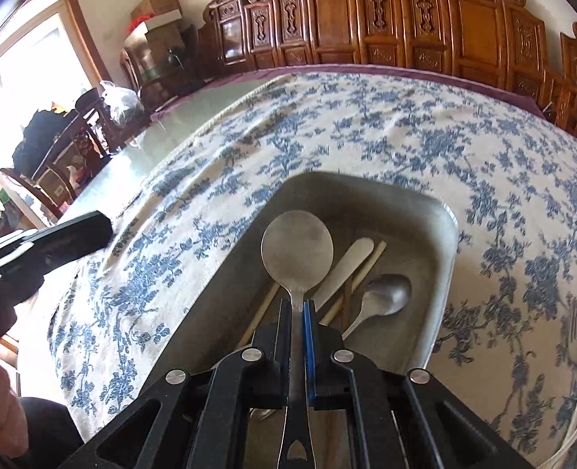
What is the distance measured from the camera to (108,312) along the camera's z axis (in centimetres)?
20.8

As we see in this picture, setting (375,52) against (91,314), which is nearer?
(91,314)

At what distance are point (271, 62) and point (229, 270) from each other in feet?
4.910

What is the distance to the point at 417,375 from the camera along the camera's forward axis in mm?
62

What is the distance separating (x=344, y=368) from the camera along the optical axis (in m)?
0.070

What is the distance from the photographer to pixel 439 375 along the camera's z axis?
113 millimetres

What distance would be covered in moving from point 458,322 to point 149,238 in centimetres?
32.7

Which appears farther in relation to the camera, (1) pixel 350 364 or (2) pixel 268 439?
(2) pixel 268 439

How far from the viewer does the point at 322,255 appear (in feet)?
0.458

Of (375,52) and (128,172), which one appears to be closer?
(128,172)

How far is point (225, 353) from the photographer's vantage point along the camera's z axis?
156 millimetres

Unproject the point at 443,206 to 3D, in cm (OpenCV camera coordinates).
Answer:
(9.4, -1.8, 12.5)

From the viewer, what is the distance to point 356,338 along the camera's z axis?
144mm

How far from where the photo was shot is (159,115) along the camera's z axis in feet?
3.976

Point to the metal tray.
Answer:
(443, 266)

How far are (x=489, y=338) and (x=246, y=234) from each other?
0.605ft

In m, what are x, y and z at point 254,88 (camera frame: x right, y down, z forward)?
(-0.092, -0.384, 0.555)

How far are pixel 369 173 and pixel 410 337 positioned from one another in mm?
169
